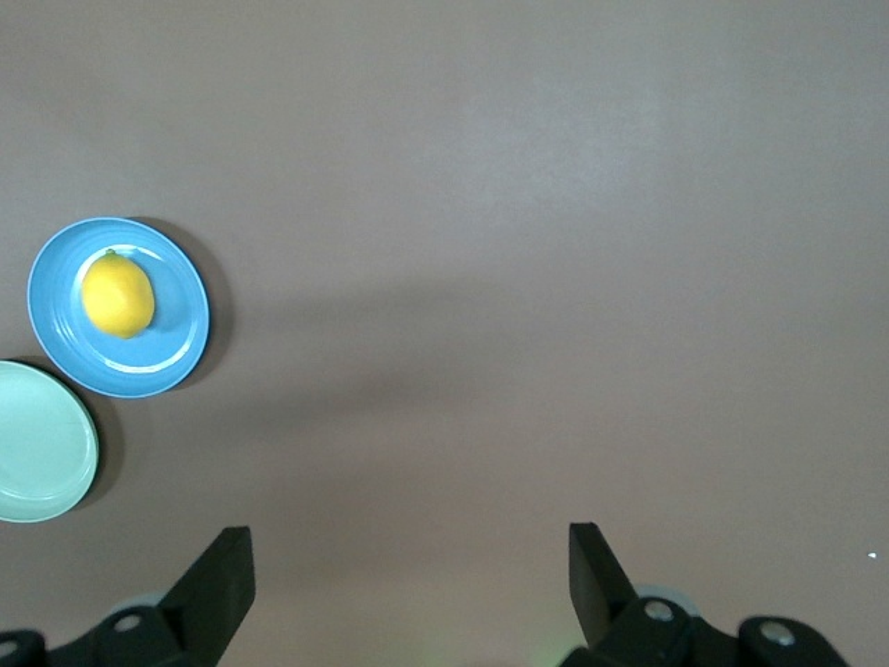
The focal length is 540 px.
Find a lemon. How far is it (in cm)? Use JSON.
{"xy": [115, 298], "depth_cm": 53.0}
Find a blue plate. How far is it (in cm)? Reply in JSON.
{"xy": [171, 355], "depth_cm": 59.3}
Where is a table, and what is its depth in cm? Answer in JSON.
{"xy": [413, 556], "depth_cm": 64.8}
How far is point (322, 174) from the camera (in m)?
0.558
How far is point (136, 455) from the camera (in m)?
0.633
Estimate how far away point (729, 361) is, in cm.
58.4
